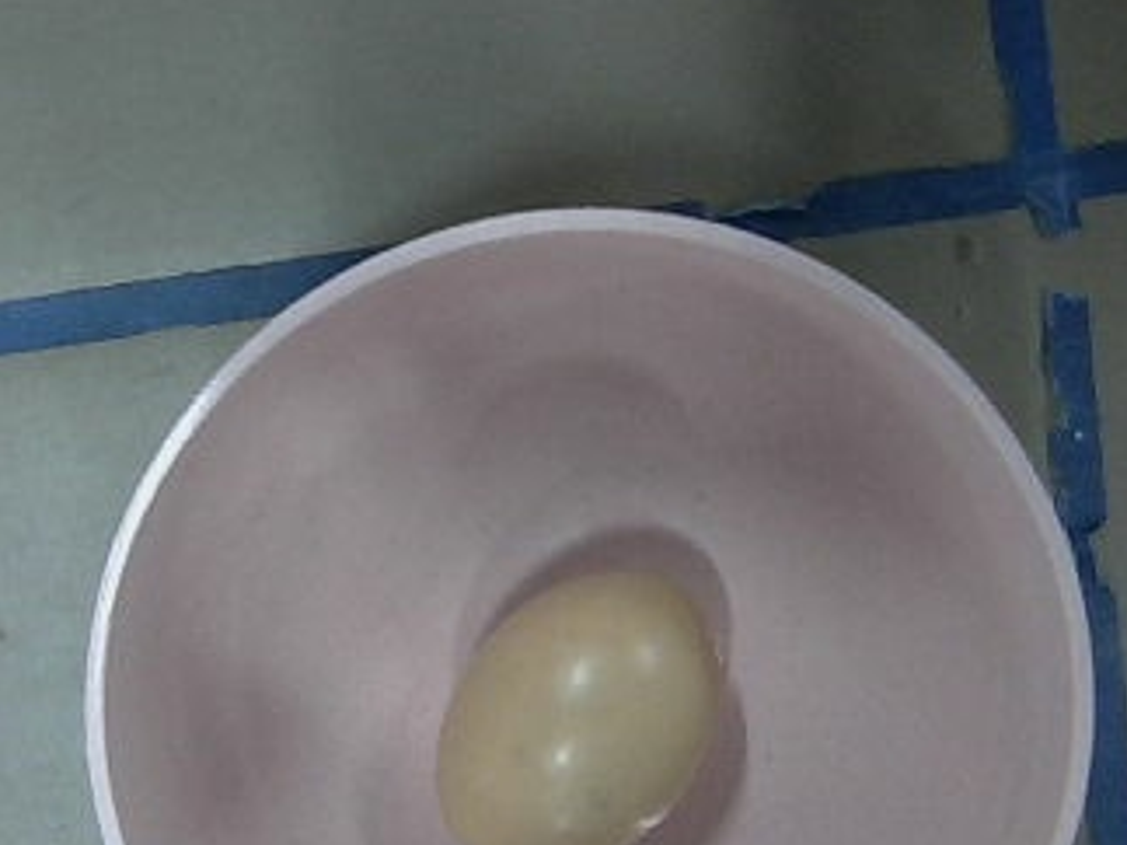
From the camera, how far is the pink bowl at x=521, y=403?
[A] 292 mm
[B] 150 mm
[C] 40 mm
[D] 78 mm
[A] 292 mm
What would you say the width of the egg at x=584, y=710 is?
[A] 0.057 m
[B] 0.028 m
[A] 0.057 m
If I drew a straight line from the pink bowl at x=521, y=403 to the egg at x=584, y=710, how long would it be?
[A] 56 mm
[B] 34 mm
[A] 56 mm
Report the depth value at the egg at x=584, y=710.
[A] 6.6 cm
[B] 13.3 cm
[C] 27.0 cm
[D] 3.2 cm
[C] 27.0 cm
